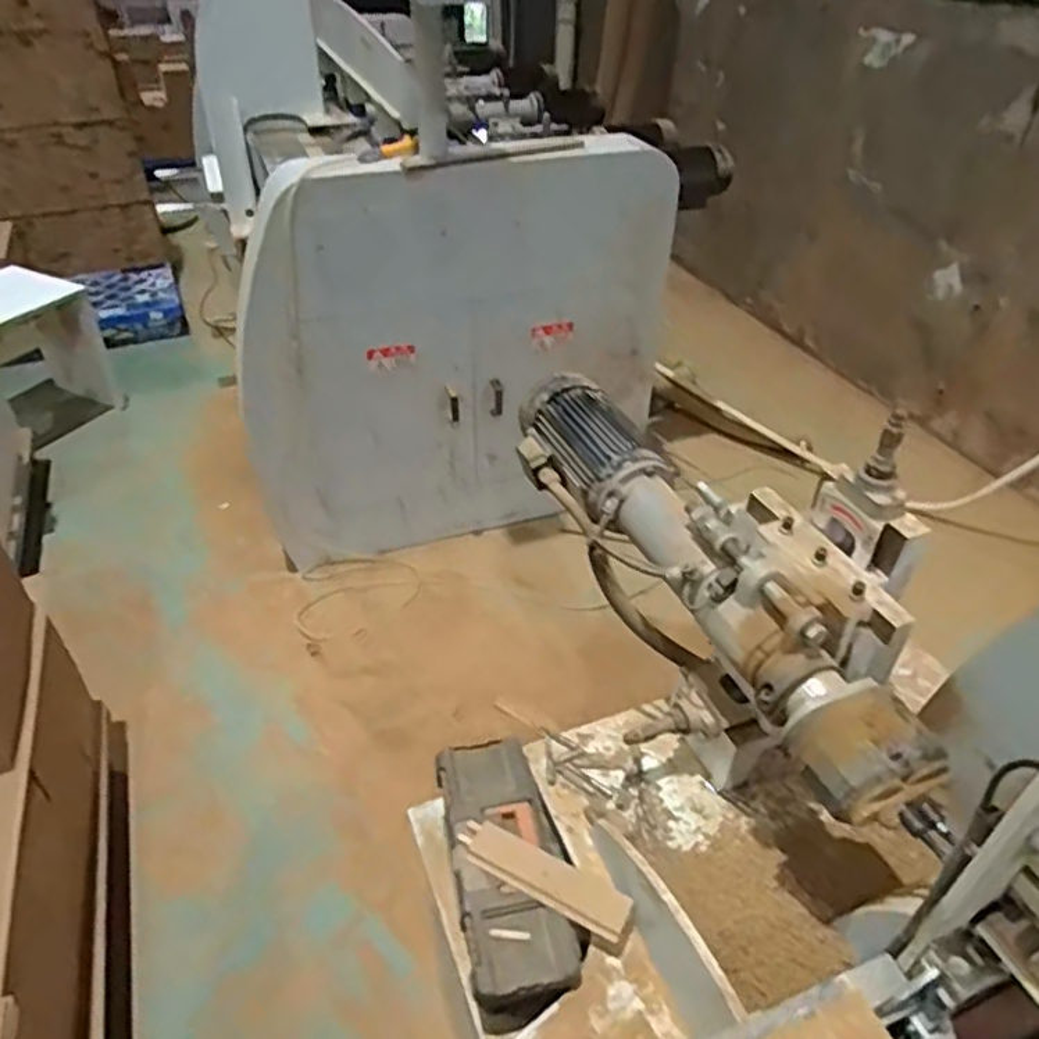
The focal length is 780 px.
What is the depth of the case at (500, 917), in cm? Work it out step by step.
Opposite edges: (487, 742), (536, 1017)
True size ≈ 30.7 cm
Apparent size = sqrt((536 - 487)^2 + (1017 - 742)^2) = 279 px
Depth = focal length * true size / apparent size = 780 * 30.7 / 279 = 85.8 cm
